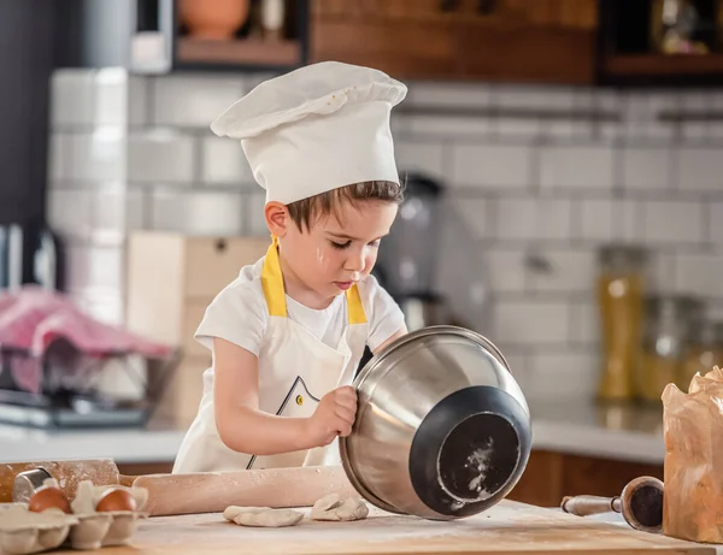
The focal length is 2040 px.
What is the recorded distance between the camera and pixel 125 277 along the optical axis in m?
4.57

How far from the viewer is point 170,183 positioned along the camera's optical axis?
4647 mm

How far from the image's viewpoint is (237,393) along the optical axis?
7.99ft

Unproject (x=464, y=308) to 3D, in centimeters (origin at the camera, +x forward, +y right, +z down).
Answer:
(496, 25, 8)

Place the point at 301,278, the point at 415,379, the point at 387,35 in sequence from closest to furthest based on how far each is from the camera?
the point at 415,379, the point at 301,278, the point at 387,35

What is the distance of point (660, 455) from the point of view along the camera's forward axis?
4041mm

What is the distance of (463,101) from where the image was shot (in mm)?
4992

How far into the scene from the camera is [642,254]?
5.10 m

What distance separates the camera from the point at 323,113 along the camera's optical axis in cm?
240

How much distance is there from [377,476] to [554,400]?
2878 mm

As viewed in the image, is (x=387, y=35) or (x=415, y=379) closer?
(x=415, y=379)

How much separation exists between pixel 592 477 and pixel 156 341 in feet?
3.17

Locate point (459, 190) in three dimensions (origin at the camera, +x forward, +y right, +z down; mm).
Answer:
(5006, 241, -213)

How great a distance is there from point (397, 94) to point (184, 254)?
68.9 inches

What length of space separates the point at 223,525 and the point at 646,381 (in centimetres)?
292

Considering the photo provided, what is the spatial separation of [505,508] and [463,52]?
7.61 ft

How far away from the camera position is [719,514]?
2134mm

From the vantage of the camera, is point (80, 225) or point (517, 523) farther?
point (80, 225)

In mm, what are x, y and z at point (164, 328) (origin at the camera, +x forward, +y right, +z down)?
(4310, -417, 107)

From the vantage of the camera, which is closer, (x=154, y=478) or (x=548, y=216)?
(x=154, y=478)

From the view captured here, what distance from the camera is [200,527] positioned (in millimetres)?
2122

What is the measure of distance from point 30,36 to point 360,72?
2.40 meters

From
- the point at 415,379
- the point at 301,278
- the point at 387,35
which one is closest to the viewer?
the point at 415,379
